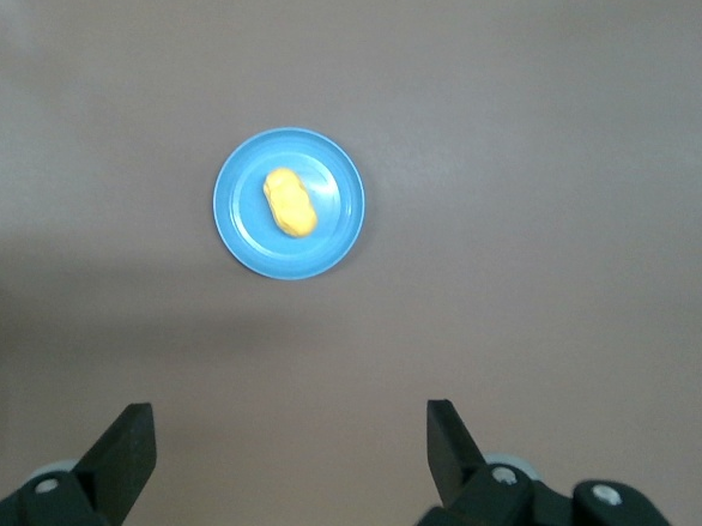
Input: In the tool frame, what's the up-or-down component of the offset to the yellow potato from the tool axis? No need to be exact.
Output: 47 mm up
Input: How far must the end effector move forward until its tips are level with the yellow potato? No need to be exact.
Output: around 417 mm
